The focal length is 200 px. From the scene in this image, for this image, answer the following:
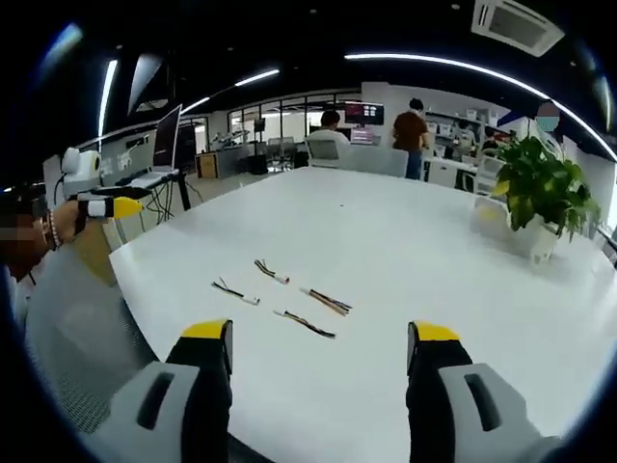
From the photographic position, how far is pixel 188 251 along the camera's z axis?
0.40m

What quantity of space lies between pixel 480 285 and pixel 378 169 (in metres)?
0.99

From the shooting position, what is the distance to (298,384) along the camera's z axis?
0.17 metres

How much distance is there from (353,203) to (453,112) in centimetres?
544.2

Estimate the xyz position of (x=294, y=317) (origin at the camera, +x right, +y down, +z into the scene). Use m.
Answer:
(-0.028, 0.110, 0.256)

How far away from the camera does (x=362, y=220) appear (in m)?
0.53

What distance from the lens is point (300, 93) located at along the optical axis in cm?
517.6

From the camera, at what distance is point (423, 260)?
1.188 ft

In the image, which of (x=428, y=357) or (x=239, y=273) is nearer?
(x=428, y=357)

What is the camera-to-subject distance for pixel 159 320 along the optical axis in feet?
0.74

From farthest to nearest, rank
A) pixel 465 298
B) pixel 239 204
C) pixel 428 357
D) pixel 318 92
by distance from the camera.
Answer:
pixel 318 92
pixel 239 204
pixel 465 298
pixel 428 357

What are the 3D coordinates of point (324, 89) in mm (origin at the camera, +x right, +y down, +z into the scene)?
(255, -4366, 4962)

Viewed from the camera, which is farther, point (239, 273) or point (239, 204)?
point (239, 204)

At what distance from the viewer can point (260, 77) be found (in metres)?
3.79

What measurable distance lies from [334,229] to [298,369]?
0.35 metres

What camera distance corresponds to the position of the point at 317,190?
0.79m

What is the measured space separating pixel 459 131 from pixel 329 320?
5576mm
